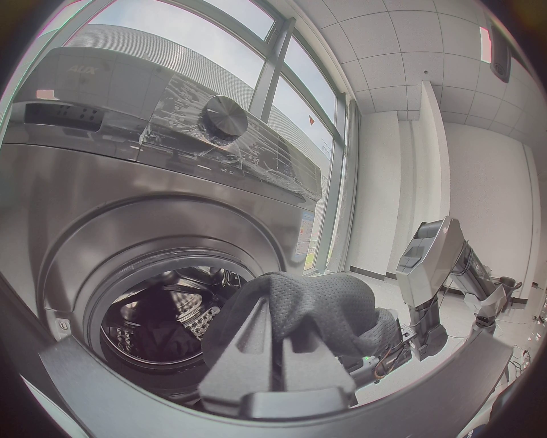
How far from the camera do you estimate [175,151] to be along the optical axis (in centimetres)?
12.8

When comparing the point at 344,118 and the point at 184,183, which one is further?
the point at 344,118

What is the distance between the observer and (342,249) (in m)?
2.082

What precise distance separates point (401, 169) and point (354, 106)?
1.358 metres

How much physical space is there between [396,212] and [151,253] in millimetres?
2689

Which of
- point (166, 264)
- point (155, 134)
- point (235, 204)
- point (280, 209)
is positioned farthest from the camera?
point (280, 209)

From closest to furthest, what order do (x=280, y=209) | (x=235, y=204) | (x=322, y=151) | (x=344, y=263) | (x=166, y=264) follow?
(x=166, y=264) → (x=235, y=204) → (x=280, y=209) → (x=322, y=151) → (x=344, y=263)

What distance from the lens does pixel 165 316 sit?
382 mm

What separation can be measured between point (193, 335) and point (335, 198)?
7.130 feet

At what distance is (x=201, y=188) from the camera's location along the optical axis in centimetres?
15.9

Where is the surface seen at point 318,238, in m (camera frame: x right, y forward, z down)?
(0.651, 2.081, 0.286)

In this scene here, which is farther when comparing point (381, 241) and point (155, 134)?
point (381, 241)

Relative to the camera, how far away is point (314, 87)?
140.8cm

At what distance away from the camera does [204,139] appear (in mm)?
144

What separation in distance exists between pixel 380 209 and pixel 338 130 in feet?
4.647

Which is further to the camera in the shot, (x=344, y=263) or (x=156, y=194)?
(x=344, y=263)

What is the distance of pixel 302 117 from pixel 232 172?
1.609 metres

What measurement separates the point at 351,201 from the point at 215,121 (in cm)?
233.4

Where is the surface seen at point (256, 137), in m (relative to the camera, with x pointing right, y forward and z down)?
(-0.026, 0.203, -0.121)

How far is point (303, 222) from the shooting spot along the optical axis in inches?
13.41

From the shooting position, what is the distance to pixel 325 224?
6.827 ft

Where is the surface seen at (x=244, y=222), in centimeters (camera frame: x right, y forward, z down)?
(-4.5, 22.6, 0.5)

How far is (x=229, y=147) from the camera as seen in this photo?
6.60 inches
